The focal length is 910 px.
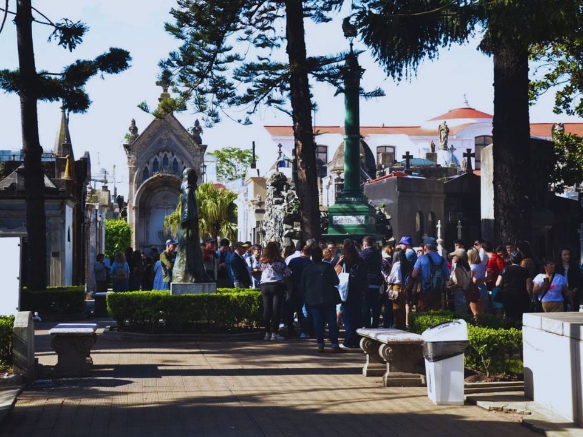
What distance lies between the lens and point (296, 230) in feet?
85.5

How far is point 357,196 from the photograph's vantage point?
22230 millimetres

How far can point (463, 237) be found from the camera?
32135 mm

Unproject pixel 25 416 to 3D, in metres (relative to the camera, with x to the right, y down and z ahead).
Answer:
(-2.40, 1.79, 8.17)

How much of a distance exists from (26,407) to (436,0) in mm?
11027

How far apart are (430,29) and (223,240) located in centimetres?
703

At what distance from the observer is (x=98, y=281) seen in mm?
25012

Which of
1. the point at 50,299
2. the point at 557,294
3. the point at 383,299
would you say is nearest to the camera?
the point at 557,294

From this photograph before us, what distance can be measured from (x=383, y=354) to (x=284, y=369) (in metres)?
1.71

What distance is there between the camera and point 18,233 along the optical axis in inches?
929

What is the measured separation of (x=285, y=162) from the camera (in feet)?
189

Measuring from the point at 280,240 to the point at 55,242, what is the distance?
6357 millimetres

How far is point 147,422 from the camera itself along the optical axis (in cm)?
786

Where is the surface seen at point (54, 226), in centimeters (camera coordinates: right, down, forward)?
(-643, 22, 2450)

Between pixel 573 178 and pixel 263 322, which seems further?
pixel 573 178

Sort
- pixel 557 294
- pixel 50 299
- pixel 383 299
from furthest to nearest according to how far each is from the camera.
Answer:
pixel 50 299 > pixel 383 299 > pixel 557 294

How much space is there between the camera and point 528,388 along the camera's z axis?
902cm

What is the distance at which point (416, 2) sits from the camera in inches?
650

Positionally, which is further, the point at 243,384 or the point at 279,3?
the point at 279,3

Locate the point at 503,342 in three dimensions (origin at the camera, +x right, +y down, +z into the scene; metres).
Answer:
(2.31, 1.34, 9.86)

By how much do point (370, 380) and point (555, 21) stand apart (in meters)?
7.18

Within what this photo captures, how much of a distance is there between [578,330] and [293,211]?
62.8ft

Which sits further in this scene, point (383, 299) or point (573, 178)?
point (573, 178)
